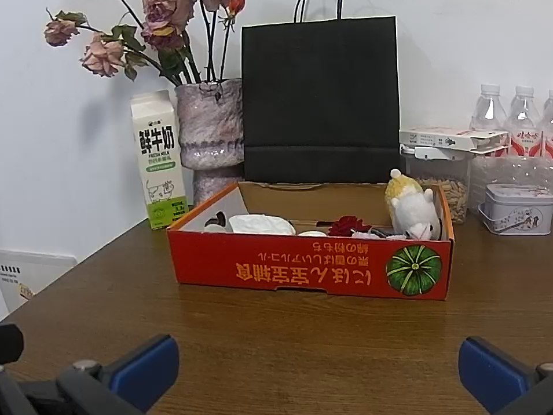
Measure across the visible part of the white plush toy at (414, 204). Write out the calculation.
Real size ≈ 5.1 cm
Endpoints: (390, 211), (433, 200)
Size in the image = √((433 - 390)² + (211 - 200)²) = 44 px
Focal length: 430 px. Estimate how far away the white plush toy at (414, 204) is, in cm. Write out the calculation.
Distance = focal length × real size / size in the image = 430 × 5.1 / 44 = 49.8 cm
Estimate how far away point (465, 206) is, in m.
0.662
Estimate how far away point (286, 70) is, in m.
0.635
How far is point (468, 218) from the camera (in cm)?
69.0
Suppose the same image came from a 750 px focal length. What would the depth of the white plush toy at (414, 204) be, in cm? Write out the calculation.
Distance = focal length × real size / size in the image = 750 × 5.1 / 44 = 86.9 cm
